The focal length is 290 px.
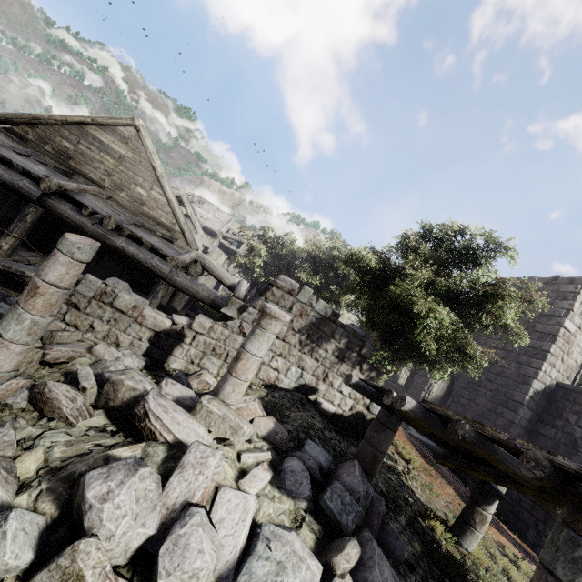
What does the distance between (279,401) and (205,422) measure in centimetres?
247

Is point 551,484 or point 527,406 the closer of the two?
point 551,484

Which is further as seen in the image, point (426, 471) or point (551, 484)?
point (426, 471)

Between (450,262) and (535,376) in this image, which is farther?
(535,376)

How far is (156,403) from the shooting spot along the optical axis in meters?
4.52

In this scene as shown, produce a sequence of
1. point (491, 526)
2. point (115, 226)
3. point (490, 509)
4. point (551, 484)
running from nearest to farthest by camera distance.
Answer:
point (551, 484), point (490, 509), point (115, 226), point (491, 526)

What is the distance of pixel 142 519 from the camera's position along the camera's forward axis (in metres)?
2.98

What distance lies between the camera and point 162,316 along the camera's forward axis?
7.57 m

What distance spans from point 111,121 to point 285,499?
44.1ft

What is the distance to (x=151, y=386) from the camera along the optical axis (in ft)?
17.2

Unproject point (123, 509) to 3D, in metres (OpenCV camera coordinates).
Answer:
(-1.66, 2.16, 2.88)

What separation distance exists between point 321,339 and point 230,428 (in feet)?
14.4

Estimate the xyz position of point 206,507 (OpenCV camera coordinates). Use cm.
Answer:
(-104, 268, 360)

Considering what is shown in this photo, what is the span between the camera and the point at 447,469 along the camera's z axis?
39.1 feet

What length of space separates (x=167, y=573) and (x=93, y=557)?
66 centimetres

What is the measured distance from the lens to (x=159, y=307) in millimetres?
11461

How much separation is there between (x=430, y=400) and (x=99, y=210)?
18.1 meters

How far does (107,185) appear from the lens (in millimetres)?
11195

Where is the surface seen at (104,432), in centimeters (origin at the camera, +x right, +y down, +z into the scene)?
(-285, 216, 445)

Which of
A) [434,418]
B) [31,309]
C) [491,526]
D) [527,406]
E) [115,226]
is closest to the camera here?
[31,309]

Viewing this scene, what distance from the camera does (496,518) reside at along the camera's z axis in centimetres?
1070

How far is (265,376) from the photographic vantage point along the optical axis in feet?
27.2

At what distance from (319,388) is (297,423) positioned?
2.05 m
